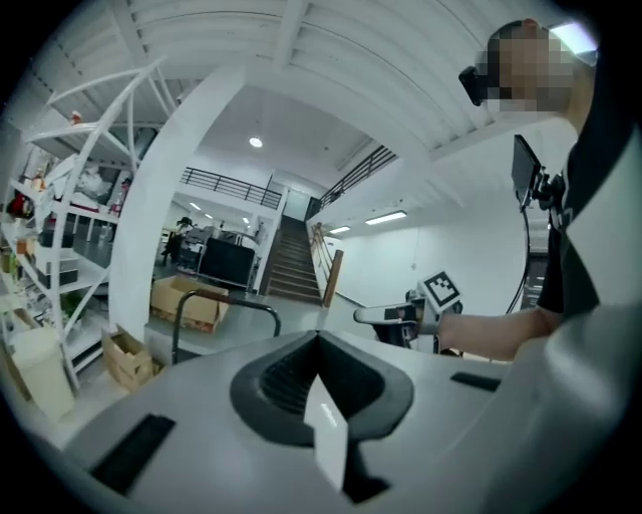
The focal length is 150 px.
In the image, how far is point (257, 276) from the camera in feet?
8.91

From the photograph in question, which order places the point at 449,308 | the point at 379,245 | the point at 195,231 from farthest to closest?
1. the point at 379,245
2. the point at 195,231
3. the point at 449,308

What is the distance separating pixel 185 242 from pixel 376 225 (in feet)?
15.69

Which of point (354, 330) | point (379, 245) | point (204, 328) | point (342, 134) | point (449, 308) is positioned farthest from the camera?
point (342, 134)

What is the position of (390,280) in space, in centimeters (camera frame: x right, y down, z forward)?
(167.6, 54.4, 330.9)

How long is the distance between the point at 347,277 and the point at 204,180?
293.34 inches

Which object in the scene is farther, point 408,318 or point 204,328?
point 204,328

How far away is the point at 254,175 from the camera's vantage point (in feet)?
21.08

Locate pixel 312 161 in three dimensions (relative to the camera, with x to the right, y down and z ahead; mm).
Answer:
(-284, -4381, 6204)

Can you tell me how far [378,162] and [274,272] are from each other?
3.48 metres

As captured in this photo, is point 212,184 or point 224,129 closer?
point 224,129

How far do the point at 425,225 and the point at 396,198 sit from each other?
0.84 m

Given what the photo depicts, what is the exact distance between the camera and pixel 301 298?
3162 mm

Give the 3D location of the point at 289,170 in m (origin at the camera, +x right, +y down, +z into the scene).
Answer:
(-1.374, -4.094, 6.463)

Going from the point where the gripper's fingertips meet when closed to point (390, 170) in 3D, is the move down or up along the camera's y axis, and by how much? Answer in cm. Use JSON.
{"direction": "up", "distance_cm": 150.7}

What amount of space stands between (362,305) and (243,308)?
10.259ft

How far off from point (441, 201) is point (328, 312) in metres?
3.15

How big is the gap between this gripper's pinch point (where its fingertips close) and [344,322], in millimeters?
2649

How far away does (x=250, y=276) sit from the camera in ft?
7.62

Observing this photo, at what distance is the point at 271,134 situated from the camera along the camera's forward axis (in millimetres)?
4864

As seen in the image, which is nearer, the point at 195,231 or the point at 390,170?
the point at 390,170

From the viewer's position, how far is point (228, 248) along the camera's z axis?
2194 millimetres

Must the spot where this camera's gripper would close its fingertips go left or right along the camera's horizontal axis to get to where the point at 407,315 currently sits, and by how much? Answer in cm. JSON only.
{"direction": "right", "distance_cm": 14.8}

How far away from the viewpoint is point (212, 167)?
18.333ft

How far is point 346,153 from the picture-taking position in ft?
17.79

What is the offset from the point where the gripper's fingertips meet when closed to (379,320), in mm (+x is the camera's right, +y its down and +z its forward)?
(102, 61, 140)

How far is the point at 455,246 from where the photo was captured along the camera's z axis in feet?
6.80
